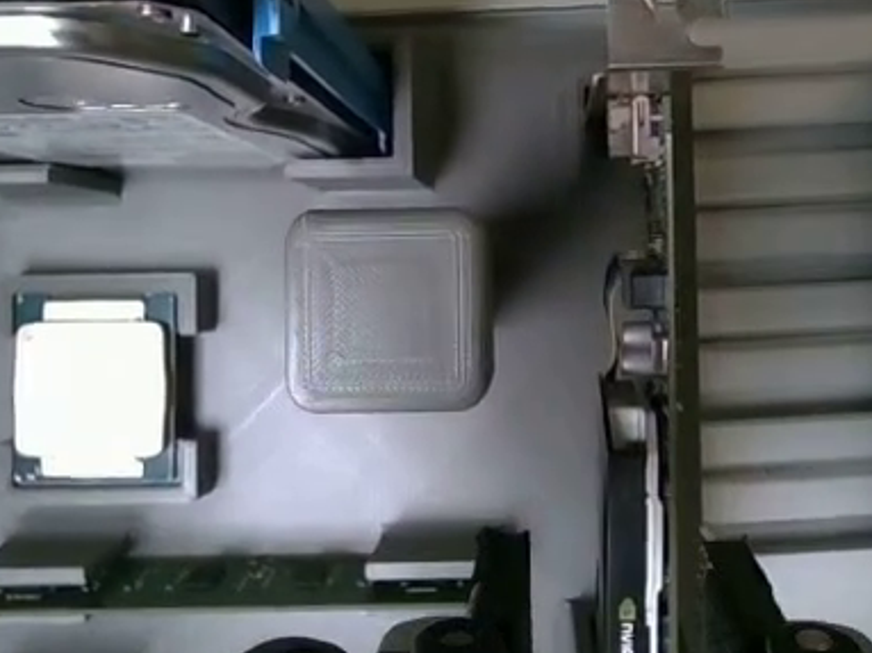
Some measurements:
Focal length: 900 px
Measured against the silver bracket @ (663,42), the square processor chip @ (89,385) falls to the left in the image.
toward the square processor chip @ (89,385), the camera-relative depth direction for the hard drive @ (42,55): farther
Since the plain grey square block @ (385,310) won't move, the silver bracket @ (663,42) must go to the left in the image to meet it.
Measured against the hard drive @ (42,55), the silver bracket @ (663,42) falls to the right in the image.
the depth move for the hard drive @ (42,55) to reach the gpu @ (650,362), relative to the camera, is farther
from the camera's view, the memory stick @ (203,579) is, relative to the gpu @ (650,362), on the left.
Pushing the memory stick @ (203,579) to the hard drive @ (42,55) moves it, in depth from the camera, closer
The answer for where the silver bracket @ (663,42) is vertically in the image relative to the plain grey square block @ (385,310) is up.
